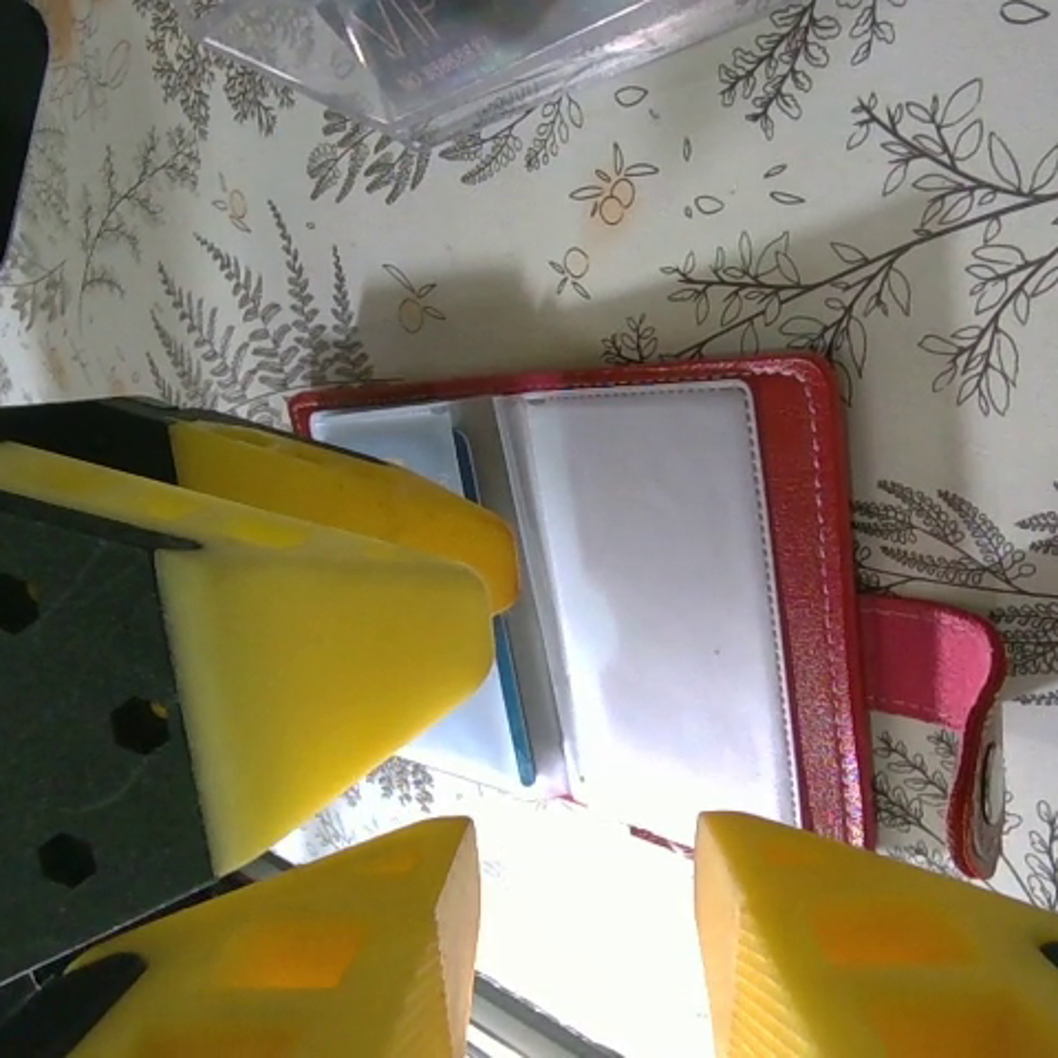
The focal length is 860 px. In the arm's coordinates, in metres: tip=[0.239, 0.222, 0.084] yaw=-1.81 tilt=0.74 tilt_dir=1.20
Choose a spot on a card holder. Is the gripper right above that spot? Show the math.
Card holder: at (699, 660)
Spot straight below the gripper: (862, 636)
Gap right in the image ~ -0.029 m
Gap up in the image ~ -0.014 m
Image right, in the arm's axes = (cos(yaw), sin(yaw)) = (cos(-1.81), sin(-1.81)) = (-0.237, -0.972)
Image up, in the arm's axes = (-sin(yaw), cos(yaw)) = (0.972, -0.237)
Move = gap right * image right + gap up * image up = -0.029 * (-0.237, -0.972) + (-0.014) * (0.972, -0.237) = (-0.007, 0.032) m
Target = tip + move = (0.239, 0.222) + (-0.007, 0.032) = (0.232, 0.254) m
Distance to move = sqrt((-0.007)**2 + 0.032**2) = 0.033 m
Lined up (within 0.02 m)? 0.033 >= 0.02, so no
